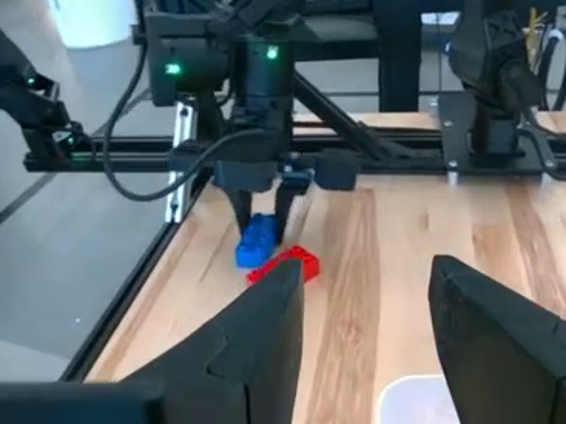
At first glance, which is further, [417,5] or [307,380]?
[417,5]

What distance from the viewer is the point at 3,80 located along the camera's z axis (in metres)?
0.631

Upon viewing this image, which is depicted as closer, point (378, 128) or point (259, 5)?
point (259, 5)

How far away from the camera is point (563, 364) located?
0.059 meters

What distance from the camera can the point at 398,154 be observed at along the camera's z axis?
602 millimetres

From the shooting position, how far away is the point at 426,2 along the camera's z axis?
0.868 meters

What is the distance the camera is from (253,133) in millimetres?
429

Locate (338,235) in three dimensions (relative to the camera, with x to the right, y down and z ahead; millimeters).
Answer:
(59, 24, 526)

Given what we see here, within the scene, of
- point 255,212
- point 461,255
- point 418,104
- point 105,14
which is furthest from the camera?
point 105,14

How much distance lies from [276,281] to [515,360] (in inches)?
1.65

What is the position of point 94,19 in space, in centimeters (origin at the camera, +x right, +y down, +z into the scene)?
(-146.2, -150.7, 393.6)

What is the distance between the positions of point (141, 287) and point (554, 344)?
1.542 ft

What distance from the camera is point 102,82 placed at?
10.989 feet

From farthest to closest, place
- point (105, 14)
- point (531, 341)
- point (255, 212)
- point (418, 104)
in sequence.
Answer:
point (105, 14) → point (418, 104) → point (255, 212) → point (531, 341)

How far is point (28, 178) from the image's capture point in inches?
97.62

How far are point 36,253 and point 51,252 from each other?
0.194ft

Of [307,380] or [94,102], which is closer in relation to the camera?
[307,380]

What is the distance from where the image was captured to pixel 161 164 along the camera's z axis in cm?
68.0

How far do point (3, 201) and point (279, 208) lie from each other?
2.207m

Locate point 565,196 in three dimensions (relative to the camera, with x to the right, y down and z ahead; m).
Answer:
(0.312, -0.017, 0.528)

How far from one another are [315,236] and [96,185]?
6.674 ft

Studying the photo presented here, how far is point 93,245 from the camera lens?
6.458 ft

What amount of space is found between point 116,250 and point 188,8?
4.985ft
